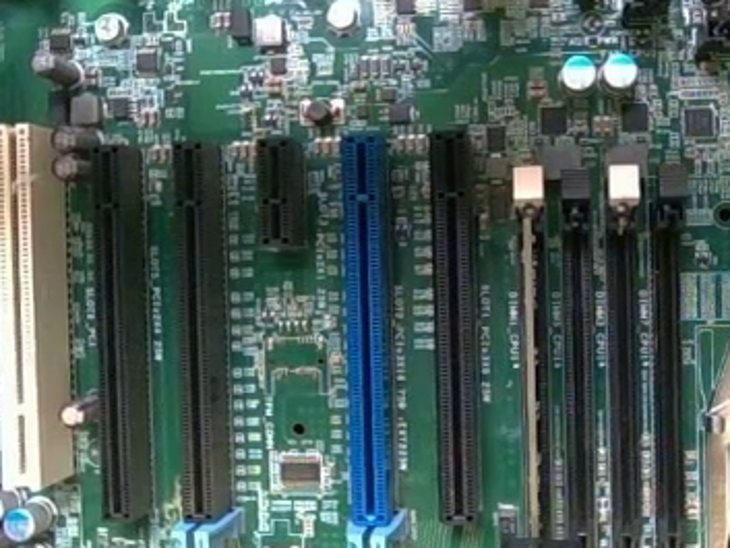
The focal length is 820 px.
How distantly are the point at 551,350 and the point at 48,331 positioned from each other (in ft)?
0.39

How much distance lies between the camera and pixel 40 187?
0.664ft

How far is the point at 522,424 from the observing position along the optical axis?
0.19 meters

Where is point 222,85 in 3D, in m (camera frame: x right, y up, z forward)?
(-0.034, 0.046, 0.205)

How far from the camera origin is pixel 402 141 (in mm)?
195

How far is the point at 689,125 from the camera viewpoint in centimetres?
17.9

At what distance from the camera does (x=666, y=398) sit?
181 mm

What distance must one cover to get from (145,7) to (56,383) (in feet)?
0.31

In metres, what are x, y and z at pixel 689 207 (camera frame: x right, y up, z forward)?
(0.075, 0.015, 0.180)

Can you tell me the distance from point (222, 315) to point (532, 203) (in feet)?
0.27

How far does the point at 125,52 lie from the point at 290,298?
0.243ft

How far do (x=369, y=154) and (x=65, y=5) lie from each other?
88 millimetres

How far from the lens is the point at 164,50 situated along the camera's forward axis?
0.21 meters

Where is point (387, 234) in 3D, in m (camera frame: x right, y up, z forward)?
(0.006, 0.009, 0.195)

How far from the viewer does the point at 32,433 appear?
0.20 meters

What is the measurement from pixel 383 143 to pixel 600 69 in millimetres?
53

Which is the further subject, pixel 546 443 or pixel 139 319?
pixel 139 319

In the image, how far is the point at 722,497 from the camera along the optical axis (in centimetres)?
17.9

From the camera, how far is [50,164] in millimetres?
205
